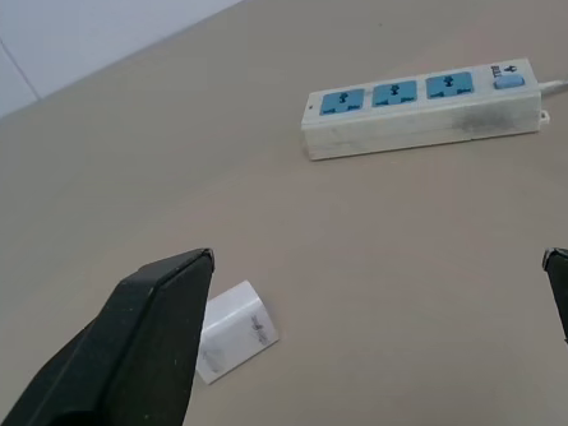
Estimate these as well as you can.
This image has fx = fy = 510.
What size is the power strip located at x=463, y=105 along its longest edge?
A) 16.6 cm
B) 10.6 cm

A

What's the distance from my viewpoint to the blue switch located at x=509, y=80?
A) 34.7 cm
B) 18.4 cm

A

